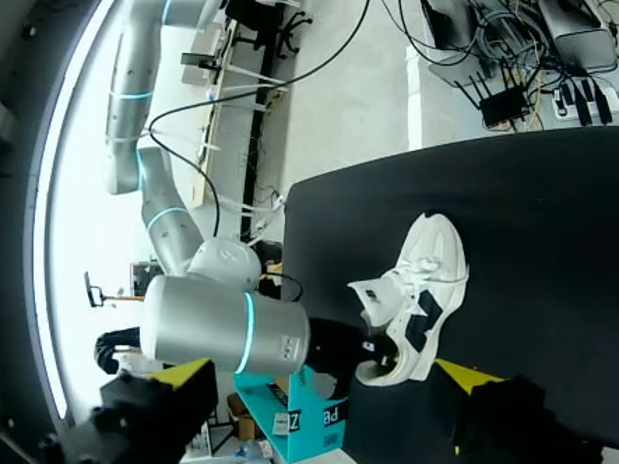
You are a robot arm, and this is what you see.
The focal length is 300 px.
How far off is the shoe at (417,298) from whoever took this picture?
It's 0.39 meters away.
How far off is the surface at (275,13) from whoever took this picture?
It's 2.63 meters away.
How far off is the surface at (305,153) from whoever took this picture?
It's 2.52 meters away.
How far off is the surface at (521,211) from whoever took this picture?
It's 0.32 meters away.
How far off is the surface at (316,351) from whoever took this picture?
It's 0.34 meters away.
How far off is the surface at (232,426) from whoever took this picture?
It's 3.16 meters away.
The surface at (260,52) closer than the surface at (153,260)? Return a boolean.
false
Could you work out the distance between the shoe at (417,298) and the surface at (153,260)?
About 3.07 meters, straight-line.
